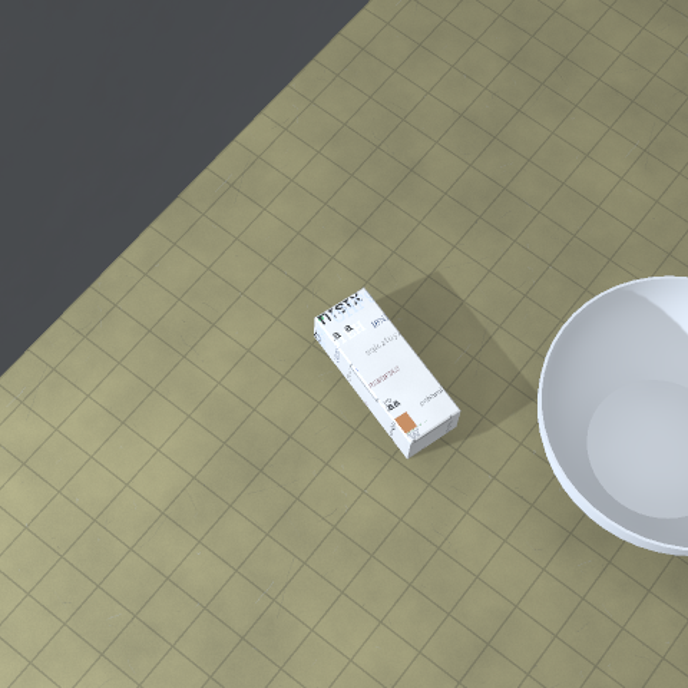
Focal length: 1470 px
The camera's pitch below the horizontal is 65 deg.
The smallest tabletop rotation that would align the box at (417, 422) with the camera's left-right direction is 55 deg.
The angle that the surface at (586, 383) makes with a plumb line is 44 deg.
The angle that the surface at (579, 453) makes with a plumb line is 48 deg.
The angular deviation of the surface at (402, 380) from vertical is 90 deg.
